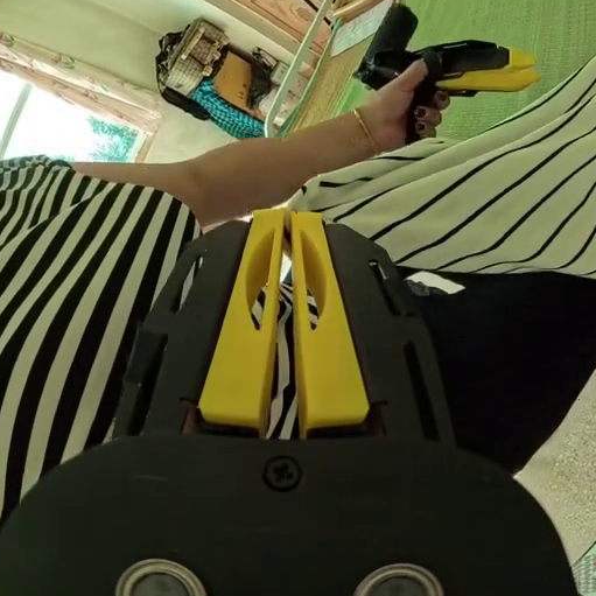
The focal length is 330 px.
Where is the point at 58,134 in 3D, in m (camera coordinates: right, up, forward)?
(-2.363, 1.459, 2.386)

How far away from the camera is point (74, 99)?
220.7 centimetres

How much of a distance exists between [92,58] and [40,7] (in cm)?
83.1

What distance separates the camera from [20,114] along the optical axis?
212.7 cm

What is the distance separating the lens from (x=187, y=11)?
1735 millimetres

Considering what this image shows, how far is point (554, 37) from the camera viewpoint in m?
0.321

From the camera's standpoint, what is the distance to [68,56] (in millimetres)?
1994

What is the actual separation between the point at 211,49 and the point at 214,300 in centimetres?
263.4

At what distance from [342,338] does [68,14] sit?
3.746m

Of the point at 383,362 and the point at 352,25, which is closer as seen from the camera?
the point at 383,362

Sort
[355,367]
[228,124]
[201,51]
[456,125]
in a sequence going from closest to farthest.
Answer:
1. [355,367]
2. [456,125]
3. [201,51]
4. [228,124]

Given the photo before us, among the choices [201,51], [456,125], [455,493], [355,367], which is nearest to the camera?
[455,493]

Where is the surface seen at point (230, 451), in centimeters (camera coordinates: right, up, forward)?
(-1.1, -2.7, 5.5)

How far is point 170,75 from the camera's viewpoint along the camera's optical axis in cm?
198.3

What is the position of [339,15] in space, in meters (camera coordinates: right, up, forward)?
(0.169, 1.013, 0.892)

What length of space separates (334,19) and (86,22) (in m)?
2.753

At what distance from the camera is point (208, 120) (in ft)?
9.418

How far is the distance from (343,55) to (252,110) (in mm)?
1734

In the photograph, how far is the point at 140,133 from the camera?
8.858ft

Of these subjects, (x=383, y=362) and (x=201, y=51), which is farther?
(x=201, y=51)

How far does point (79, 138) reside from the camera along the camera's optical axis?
248.6 cm

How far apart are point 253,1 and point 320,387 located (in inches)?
93.94

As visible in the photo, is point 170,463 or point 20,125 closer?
point 170,463
